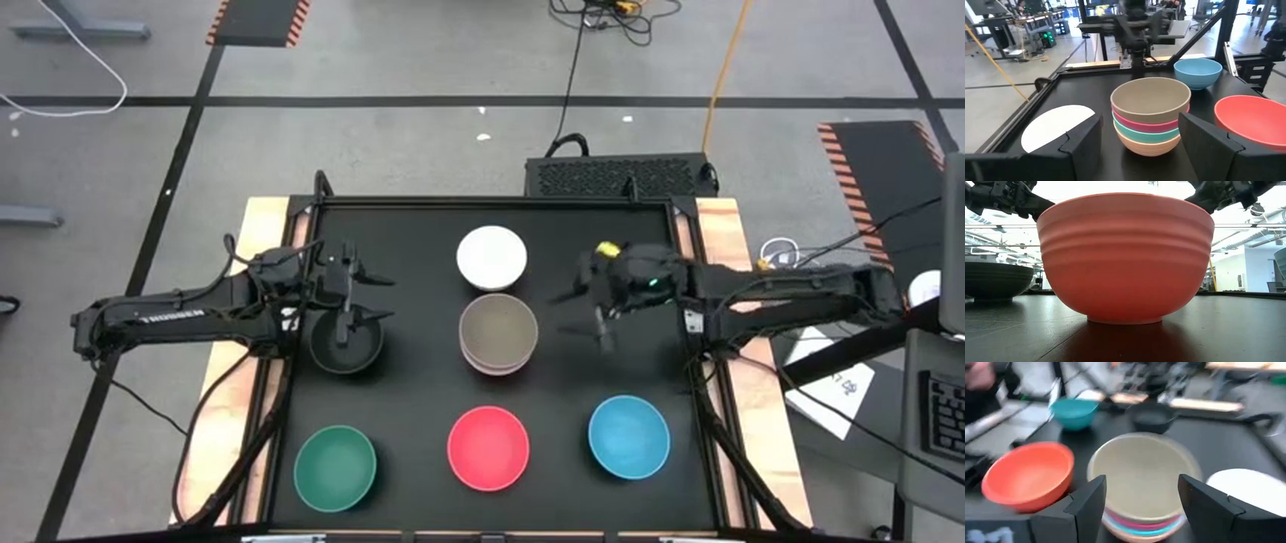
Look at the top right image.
- d(the orange bowl at (1148, 146), the point at (965, 128)): 2346 mm
- the orange bowl at (1148, 146) depth from viewpoint: 272 mm
- the magenta bowl at (1148, 128) depth from viewpoint: 255 mm
- farther from lens, the point at (1107, 73) or the point at (989, 99): The point at (989, 99)
- camera depth of the point at (972, 87): 2636 mm
- the point at (1023, 60) distance to camera: 3516 mm
